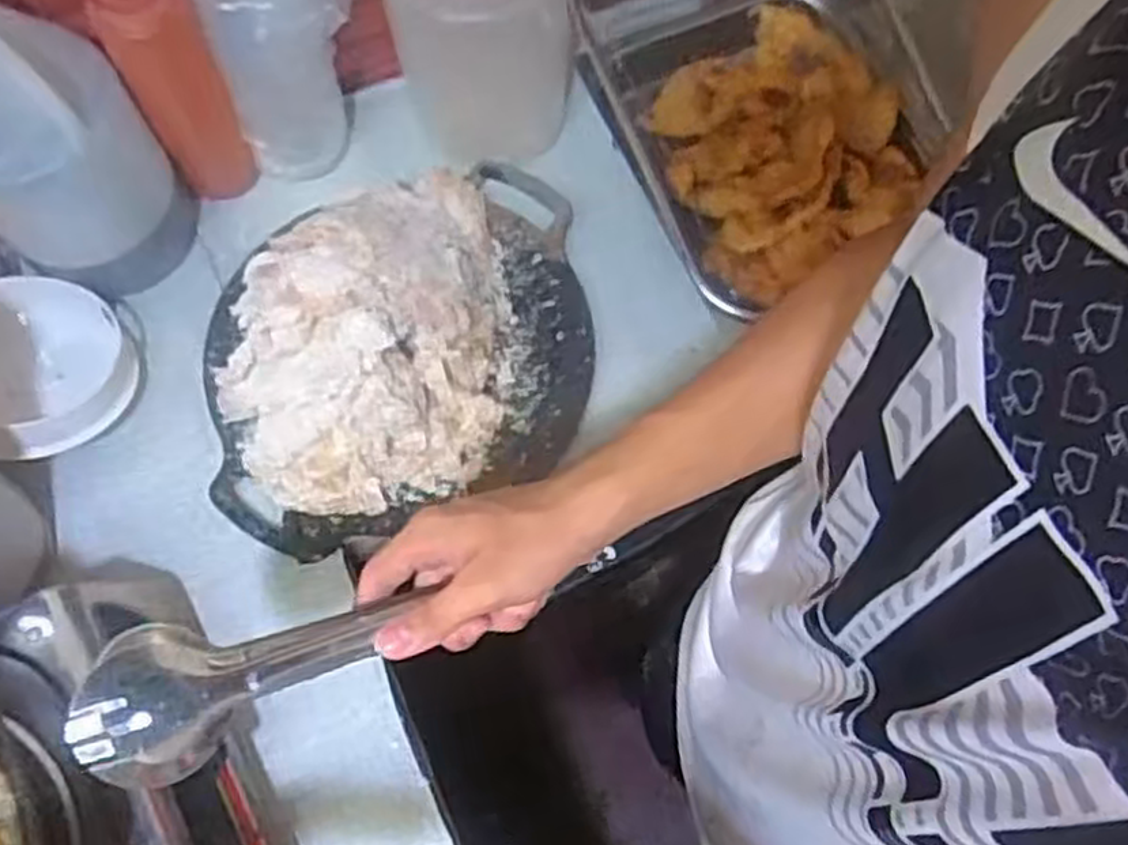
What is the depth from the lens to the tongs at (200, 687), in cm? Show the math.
Edge pixels: (123, 788), (423, 593)
Physical size parallel to the image plane ~ 18.8 cm
Size in the image = sqrt((423 - 123)**2 + (788 - 593)**2) = 358 px
Focal length ~ 980 px
Distance from the camera = focal length * physical size / size in the image = 980 * 18.8 / 358 = 51.5 cm
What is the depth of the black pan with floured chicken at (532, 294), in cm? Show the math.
Edge pixels: (210, 485), (595, 337)
Physical size parallel to the image plane ~ 35.1 cm
Size in the image = sqrt((595 - 210)**2 + (485 - 337)**2) = 412 px
Distance from the camera = focal length * physical size / size in the image = 980 * 35.1 / 412 = 83.5 cm
